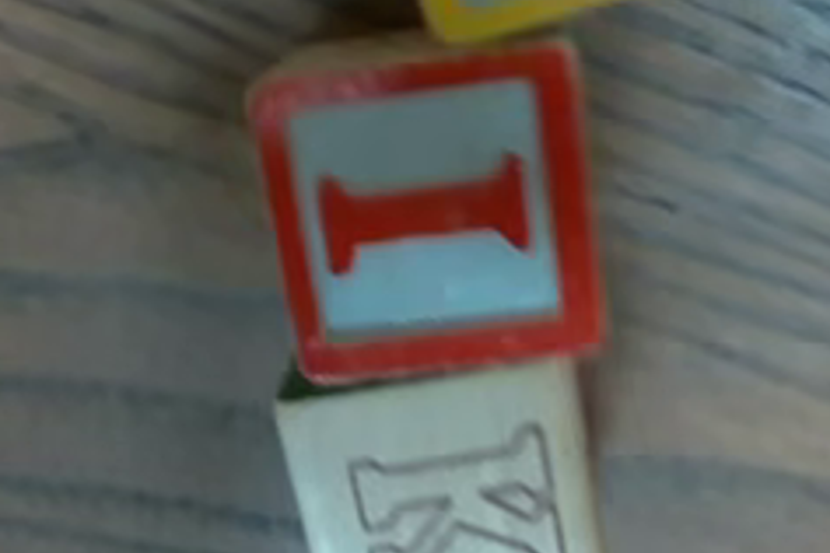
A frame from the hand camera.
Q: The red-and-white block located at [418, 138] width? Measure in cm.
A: approximately 3 cm
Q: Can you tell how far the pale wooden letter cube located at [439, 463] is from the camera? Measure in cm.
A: approximately 11 cm
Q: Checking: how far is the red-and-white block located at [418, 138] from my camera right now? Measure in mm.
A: approximately 102 mm
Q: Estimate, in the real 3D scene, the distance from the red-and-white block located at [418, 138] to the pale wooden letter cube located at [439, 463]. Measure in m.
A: approximately 0.03 m
